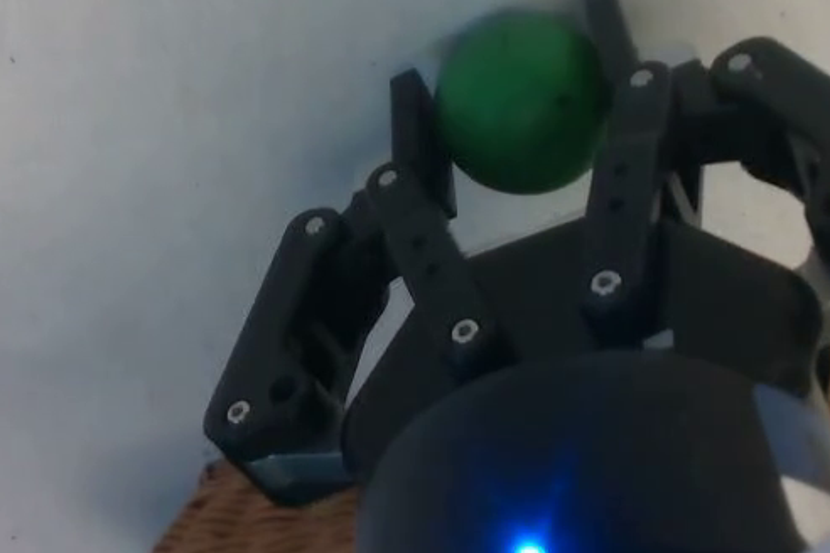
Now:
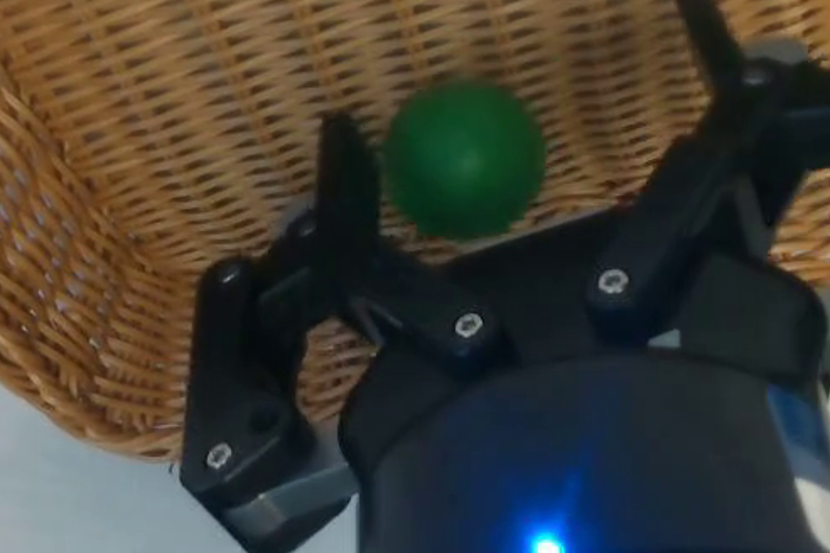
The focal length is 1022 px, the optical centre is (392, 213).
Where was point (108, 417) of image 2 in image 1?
out of view
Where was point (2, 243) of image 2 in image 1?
out of view
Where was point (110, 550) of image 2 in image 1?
out of view
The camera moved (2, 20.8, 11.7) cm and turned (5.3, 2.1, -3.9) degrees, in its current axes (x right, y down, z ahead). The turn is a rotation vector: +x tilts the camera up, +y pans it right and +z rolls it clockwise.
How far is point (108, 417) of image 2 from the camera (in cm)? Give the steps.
Match in image 1: out of view, so can't triangulate
Depth by eye ≈ 32.5 cm
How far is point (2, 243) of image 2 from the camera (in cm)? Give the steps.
Match in image 1: out of view, so can't triangulate
Depth by eye ≈ 29.2 cm
